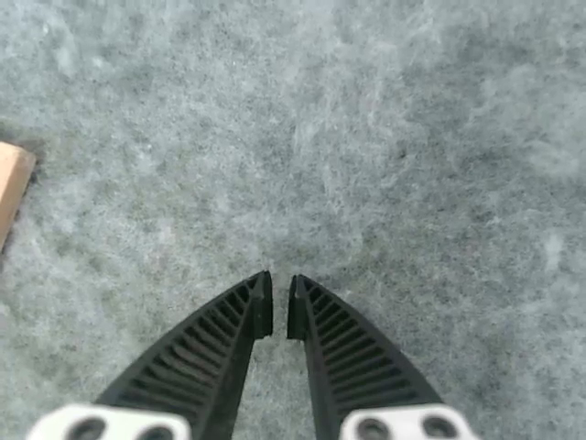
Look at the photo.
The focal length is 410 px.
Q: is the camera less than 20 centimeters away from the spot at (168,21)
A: yes
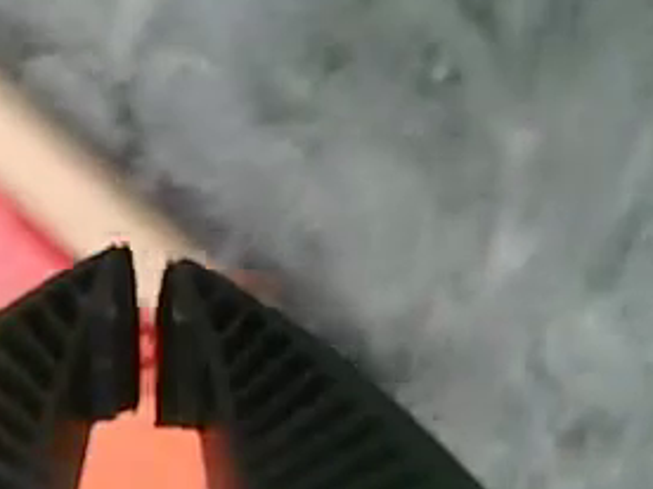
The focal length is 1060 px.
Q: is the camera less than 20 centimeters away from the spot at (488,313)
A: yes
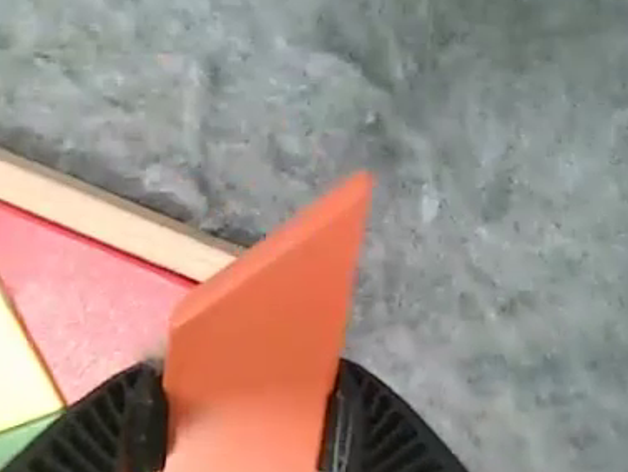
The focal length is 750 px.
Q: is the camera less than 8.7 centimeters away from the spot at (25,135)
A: no
